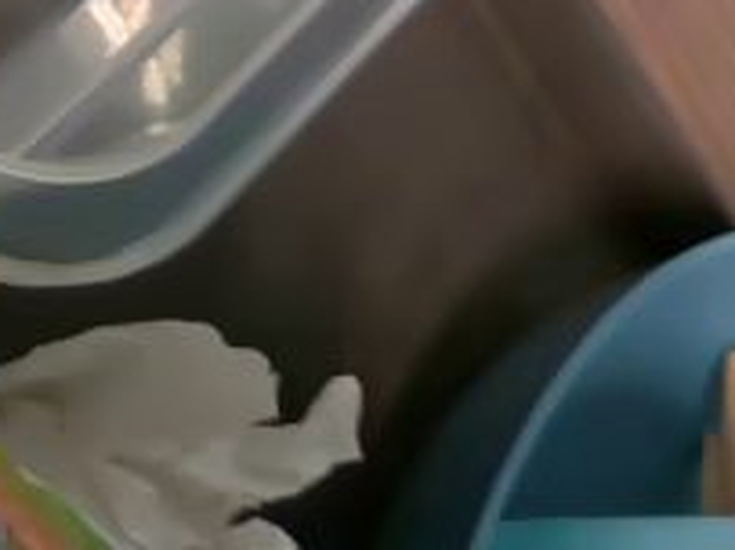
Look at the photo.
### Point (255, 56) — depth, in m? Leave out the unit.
0.098

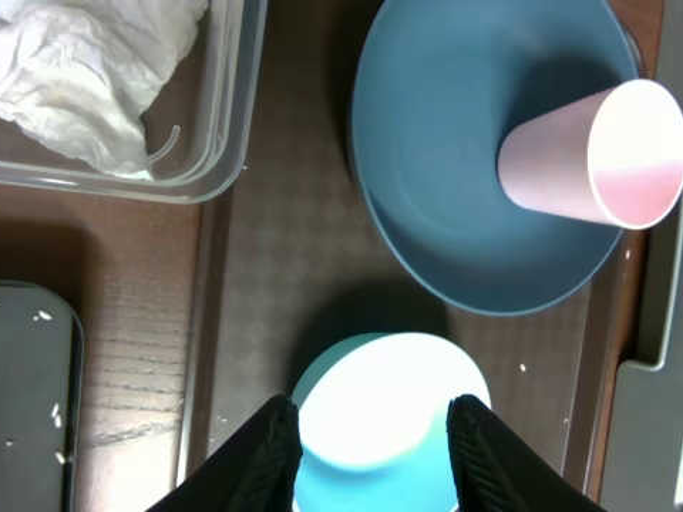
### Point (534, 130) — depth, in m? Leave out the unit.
0.264

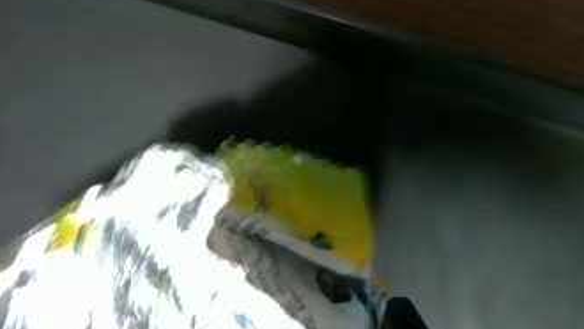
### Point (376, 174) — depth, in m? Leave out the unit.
0.128

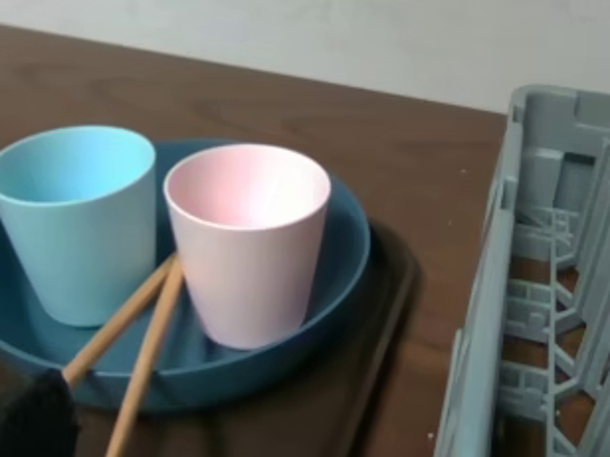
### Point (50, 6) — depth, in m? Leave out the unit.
0.715

